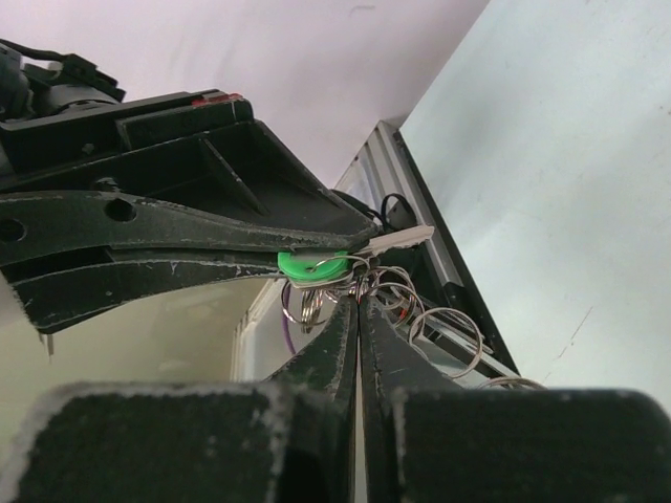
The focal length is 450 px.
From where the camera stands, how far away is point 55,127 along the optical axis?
161 millimetres

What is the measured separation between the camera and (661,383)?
0.24 metres

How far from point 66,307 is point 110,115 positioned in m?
0.07

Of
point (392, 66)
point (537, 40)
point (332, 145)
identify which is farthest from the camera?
point (332, 145)

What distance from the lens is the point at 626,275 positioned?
0.28 metres

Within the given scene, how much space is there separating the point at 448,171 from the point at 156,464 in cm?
50.2

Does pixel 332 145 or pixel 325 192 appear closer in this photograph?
pixel 325 192

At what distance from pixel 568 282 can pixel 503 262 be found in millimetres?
70

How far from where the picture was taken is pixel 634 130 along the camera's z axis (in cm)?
30.8

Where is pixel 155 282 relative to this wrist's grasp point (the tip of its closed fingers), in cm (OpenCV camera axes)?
(-7.1, -0.7, 1.1)

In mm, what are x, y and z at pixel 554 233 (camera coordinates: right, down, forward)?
(171, -14, 342)

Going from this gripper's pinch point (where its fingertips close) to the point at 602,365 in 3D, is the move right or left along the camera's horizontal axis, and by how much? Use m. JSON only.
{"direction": "right", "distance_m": 0.161}

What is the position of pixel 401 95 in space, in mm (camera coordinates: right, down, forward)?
(101, -238, 684)

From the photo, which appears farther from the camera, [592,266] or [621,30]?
[621,30]

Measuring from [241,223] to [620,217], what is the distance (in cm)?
27.3

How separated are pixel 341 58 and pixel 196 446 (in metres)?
0.67

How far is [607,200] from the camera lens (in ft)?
1.02

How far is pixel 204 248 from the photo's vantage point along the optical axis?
15.3 centimetres

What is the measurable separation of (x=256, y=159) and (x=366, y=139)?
22.37 inches

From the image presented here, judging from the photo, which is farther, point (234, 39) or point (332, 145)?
point (332, 145)

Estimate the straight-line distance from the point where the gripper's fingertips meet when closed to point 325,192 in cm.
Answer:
4.0

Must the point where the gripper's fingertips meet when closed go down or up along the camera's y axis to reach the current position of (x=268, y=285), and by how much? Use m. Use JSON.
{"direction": "down", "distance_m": 0.051}

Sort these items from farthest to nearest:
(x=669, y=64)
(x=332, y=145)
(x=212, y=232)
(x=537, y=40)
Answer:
(x=332, y=145) > (x=537, y=40) > (x=669, y=64) > (x=212, y=232)

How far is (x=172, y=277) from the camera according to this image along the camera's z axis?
158 mm

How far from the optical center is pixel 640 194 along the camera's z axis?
11.39 inches

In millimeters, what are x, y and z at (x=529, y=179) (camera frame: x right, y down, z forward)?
(170, -63, 384)

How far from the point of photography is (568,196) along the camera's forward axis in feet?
1.12
